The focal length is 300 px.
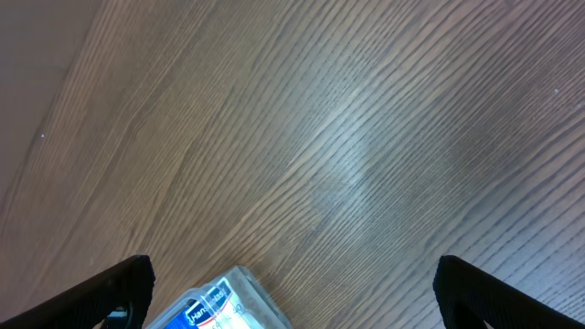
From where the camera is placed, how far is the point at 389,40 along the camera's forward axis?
12.05 inches

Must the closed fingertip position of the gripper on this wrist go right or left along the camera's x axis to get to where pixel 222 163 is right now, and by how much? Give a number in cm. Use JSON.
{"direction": "left", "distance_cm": 8.7}

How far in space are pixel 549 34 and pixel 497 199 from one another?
0.155m

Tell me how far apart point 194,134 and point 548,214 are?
1.309 ft

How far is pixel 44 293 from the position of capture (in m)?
0.538

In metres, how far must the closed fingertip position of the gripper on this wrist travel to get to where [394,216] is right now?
0.253

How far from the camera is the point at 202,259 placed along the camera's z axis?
411 millimetres

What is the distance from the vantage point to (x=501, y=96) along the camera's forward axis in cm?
27.8

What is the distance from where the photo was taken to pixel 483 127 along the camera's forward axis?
11.22 inches

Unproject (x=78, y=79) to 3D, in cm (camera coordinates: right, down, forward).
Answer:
(-33.2, -13.2, 46.1)

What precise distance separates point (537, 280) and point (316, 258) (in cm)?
21.7

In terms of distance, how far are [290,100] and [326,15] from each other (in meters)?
0.100

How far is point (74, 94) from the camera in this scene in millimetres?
467

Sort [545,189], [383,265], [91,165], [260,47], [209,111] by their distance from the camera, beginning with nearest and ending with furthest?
[545,189] → [383,265] → [260,47] → [209,111] → [91,165]

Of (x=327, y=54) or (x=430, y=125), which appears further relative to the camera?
(x=327, y=54)

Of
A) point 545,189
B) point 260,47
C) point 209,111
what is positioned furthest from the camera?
point 209,111

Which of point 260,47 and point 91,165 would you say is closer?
point 260,47

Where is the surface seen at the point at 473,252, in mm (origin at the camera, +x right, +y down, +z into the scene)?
(186, 90, 297)

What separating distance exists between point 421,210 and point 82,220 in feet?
1.690

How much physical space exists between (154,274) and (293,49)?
37.7 centimetres

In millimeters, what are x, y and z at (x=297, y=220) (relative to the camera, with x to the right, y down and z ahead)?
(9, 69, 358)

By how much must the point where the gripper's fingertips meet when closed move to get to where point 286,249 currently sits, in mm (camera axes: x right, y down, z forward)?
(-4, 71, 272)

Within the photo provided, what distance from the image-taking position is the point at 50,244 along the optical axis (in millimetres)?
520

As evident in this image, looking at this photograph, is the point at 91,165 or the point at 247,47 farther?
the point at 91,165

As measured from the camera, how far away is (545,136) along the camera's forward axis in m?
0.269

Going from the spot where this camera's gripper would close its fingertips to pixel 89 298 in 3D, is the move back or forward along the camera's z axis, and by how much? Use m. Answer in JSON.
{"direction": "back", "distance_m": 0.027}

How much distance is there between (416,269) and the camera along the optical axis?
317 mm
